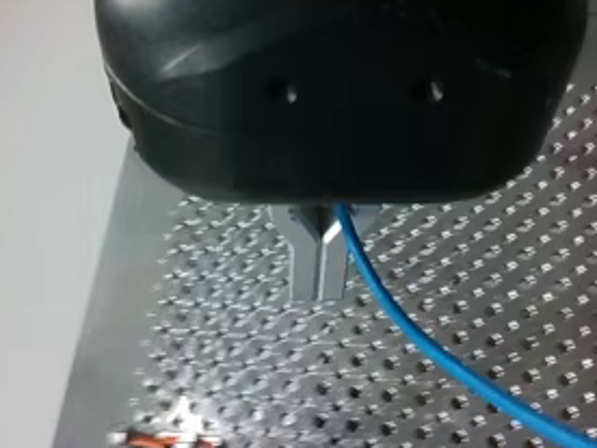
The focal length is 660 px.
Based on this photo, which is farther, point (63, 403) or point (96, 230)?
point (96, 230)

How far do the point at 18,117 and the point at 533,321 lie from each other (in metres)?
0.450

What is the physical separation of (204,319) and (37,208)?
0.185m

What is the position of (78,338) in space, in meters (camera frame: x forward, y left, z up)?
(0.450, 0.153, -0.080)

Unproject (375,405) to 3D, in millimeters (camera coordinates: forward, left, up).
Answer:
(399, -47, -110)

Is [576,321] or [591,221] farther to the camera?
[591,221]

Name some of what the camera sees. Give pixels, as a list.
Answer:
- blue cable (474, 388)

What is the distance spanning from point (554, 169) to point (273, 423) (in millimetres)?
250

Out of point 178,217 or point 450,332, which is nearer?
point 450,332

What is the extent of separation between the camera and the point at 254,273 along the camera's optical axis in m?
0.451

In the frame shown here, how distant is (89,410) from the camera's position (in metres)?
0.426

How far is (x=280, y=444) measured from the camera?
39.6 cm

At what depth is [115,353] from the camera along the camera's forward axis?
1.447 feet

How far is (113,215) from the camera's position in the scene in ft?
1.612

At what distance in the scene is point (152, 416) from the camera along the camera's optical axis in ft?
1.368

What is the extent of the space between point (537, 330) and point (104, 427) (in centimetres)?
27.9

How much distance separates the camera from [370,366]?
1.344ft

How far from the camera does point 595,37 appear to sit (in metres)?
0.495
